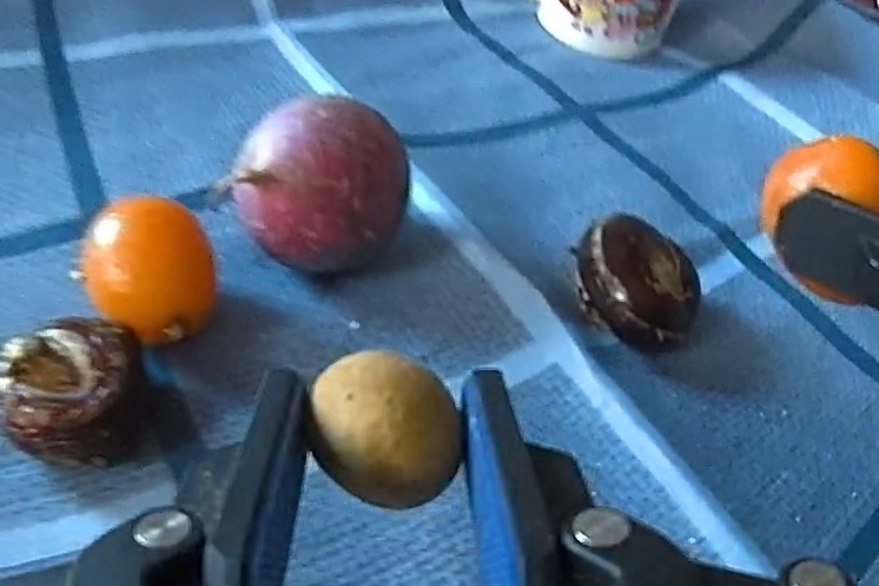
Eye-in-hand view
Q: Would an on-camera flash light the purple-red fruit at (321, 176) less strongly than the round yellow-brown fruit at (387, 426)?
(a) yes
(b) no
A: (a) yes
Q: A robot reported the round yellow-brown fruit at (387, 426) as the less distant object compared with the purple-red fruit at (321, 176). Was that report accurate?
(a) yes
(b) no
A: (a) yes
